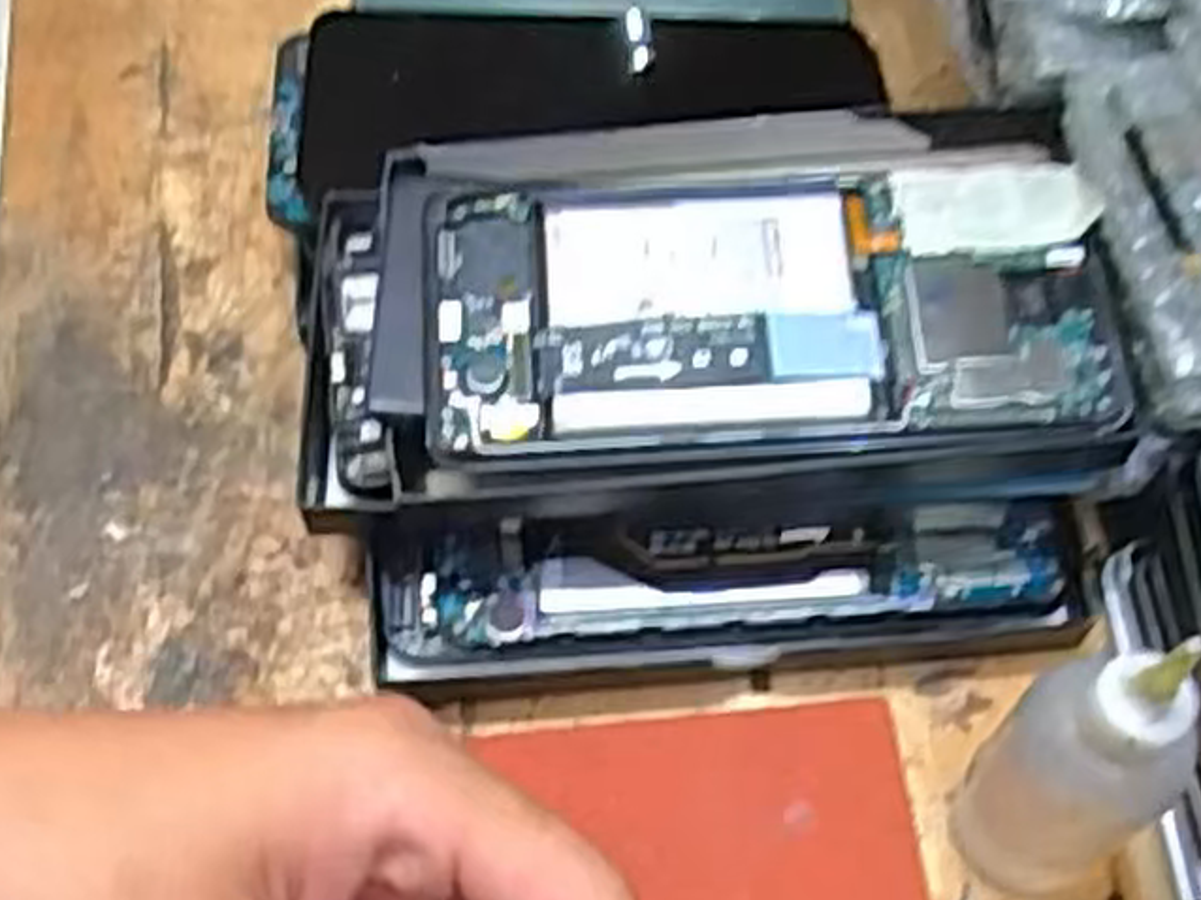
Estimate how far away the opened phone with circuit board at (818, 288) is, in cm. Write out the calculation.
Edges: (423, 328), (1102, 288)
Actual span: about 15.5 cm
Apparent span = sqrt((1102 - 423)^2 + (328 - 288)^2) = 680 px
Focal length: about 1380 px
Depth = focal length * actual span / apparent span = 1380 * 15.5 / 680 = 31.5 cm
